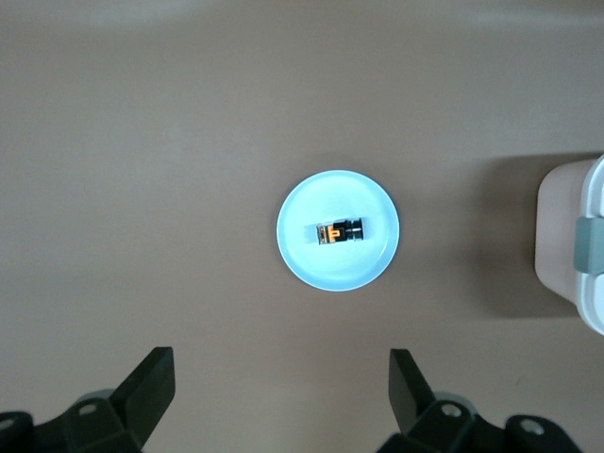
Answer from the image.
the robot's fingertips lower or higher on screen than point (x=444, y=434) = higher
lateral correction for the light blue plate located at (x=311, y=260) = right
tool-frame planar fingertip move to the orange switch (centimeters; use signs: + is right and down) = [6.1, -2.9]
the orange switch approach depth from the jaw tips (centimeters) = 37.3
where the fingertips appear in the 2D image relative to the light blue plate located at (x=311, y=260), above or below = below
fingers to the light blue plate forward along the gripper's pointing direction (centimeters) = 41.3
